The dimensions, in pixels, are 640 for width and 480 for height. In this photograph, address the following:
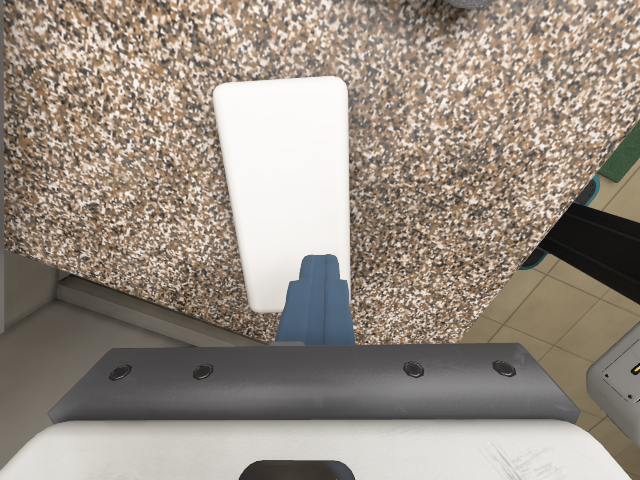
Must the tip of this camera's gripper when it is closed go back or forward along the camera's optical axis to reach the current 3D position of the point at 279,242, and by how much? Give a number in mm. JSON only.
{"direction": "forward", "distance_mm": 51}

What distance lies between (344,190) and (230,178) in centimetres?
8.1

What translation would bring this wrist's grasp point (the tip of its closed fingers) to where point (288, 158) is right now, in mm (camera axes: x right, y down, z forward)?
(-22, -73, 27)

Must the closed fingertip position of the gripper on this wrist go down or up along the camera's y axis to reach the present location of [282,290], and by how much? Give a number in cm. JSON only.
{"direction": "down", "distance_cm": 2.4}

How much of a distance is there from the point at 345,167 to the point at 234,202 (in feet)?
0.276

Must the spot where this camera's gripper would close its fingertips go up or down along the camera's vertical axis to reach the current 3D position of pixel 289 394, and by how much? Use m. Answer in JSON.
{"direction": "down", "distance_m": 0.016}

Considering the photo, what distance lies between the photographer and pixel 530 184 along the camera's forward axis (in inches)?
8.91

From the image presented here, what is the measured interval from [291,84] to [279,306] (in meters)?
0.166

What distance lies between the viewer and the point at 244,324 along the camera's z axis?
28.8 cm

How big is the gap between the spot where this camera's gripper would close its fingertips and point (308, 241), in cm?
5.3

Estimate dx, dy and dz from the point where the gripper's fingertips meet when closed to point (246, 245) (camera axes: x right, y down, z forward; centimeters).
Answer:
(-5.7, -1.3, 5.3)

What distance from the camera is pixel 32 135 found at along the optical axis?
22.3 centimetres

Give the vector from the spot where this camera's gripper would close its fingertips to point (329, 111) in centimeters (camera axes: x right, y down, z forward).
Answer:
(0.6, -9.9, 1.5)

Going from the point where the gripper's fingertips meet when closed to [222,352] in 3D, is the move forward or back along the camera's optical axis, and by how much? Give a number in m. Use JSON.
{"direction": "back", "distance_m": 0.090}

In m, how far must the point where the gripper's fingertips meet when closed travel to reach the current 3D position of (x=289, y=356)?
0.093

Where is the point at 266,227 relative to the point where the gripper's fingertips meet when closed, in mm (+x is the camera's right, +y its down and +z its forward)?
(-41, -27, 47)

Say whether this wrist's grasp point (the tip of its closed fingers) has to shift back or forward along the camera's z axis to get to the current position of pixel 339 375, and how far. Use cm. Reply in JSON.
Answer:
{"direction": "back", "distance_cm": 9.8}

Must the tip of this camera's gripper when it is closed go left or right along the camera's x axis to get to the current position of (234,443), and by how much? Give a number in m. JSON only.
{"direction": "left", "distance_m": 0.016}

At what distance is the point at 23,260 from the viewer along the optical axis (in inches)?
43.16

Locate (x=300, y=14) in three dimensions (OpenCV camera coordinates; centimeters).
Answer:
(-1.3, -15.2, 18.8)
